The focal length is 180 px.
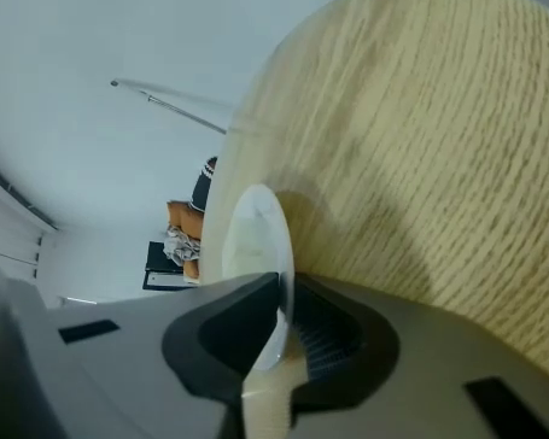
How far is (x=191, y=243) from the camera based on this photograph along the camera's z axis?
5.300 feet

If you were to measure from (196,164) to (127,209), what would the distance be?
1.146 meters

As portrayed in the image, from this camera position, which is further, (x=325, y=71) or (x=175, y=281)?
(x=175, y=281)

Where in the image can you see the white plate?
(246,232)

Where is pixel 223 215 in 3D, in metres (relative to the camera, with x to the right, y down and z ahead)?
(-0.085, -0.006, 0.305)

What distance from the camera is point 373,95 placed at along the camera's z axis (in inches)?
2.92

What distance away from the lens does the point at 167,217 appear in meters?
1.842

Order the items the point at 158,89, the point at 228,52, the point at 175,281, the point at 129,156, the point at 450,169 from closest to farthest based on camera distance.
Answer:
the point at 450,169 < the point at 228,52 < the point at 158,89 < the point at 129,156 < the point at 175,281

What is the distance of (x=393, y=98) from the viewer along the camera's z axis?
6.4cm

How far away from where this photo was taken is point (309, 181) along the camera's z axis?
0.118 m

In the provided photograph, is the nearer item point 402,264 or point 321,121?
point 402,264

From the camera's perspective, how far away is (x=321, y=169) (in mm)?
109

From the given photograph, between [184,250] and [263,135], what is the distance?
1.666 metres

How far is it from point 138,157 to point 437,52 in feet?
4.096

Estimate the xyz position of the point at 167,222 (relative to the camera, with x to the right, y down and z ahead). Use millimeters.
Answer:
(-1253, 67, 2008)

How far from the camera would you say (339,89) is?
0.096 metres

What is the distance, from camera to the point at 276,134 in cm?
16.7

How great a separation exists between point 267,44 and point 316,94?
55.0cm
